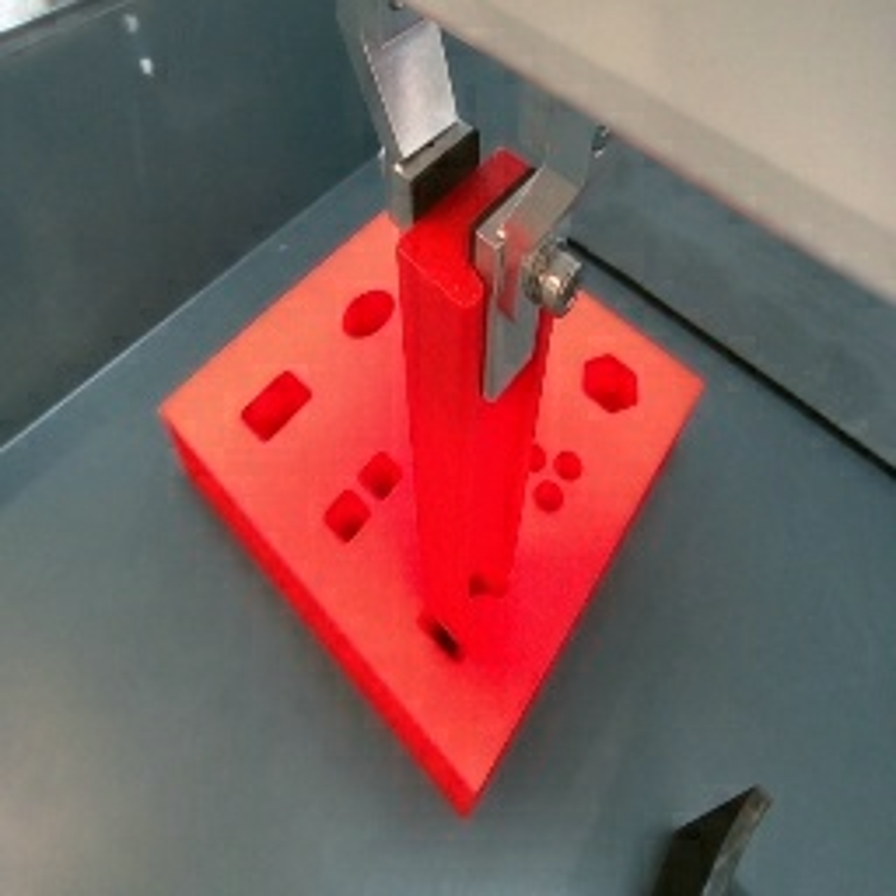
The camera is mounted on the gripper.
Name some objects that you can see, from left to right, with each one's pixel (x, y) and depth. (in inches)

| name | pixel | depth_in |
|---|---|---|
| red board with holes | [295, 435] | 11.7 |
| black plastic part | [701, 859] | 8.5 |

